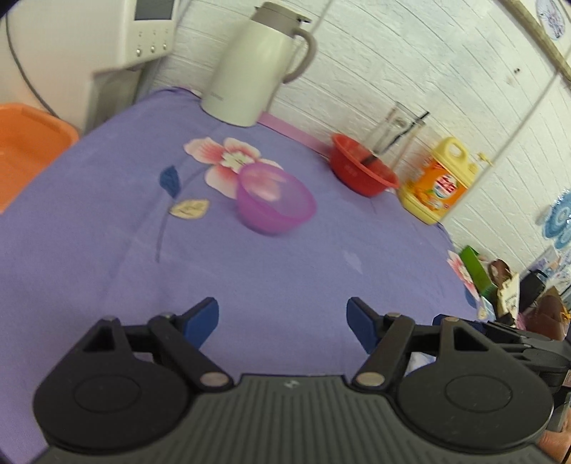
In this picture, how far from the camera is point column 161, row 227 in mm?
238 millimeters
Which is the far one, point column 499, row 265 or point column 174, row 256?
Point column 499, row 265
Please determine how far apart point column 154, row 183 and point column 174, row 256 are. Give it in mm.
104 millimeters
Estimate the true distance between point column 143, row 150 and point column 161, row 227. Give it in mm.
139 millimeters
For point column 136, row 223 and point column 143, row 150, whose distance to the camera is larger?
Point column 143, row 150
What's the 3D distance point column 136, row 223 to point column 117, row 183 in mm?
62 millimeters
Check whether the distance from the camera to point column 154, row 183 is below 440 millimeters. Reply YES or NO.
YES
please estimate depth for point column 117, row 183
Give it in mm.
239 millimeters
